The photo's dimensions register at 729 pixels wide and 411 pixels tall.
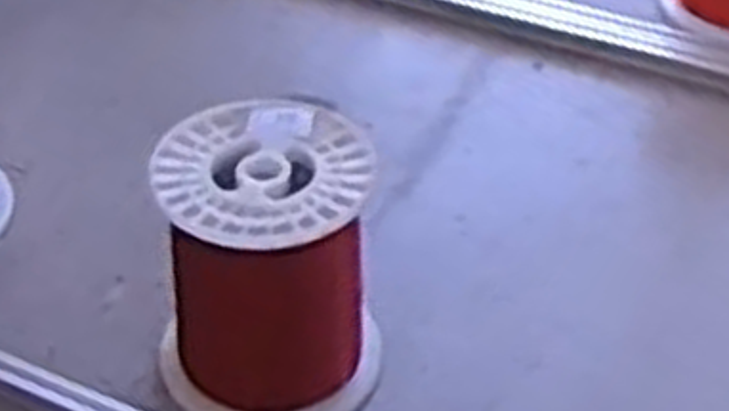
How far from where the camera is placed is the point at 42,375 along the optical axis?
1365 mm

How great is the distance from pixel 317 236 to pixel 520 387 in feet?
0.93

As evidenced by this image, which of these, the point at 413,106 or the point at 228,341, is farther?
the point at 413,106

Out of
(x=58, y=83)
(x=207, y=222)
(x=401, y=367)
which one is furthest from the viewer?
(x=58, y=83)

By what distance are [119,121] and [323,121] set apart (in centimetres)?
41.1

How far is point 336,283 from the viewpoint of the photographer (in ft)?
4.19

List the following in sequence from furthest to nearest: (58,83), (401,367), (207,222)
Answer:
(58,83)
(401,367)
(207,222)

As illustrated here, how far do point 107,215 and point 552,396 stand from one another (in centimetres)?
50.3

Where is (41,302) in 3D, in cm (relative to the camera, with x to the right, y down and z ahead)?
(-32.6, 9.8, 144.5)

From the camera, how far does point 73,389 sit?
1.35 m

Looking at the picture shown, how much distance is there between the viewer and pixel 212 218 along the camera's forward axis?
121.3cm

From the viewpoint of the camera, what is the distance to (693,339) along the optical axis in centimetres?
142.2

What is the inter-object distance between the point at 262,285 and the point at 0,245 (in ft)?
1.24

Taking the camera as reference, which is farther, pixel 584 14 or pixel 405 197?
pixel 584 14

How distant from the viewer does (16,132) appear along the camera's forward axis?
5.354 feet

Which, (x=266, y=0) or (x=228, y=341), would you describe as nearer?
(x=228, y=341)

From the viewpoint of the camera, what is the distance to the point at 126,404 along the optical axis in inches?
53.39

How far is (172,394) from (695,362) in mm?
495

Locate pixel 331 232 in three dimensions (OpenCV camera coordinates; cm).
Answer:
(-2.8, 2.2, 121.2)

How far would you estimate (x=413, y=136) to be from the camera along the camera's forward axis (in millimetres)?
1636

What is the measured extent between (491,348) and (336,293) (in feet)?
0.66

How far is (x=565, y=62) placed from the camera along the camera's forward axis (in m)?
1.75

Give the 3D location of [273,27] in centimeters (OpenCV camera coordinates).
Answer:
(-11.2, -21.9, 178.5)
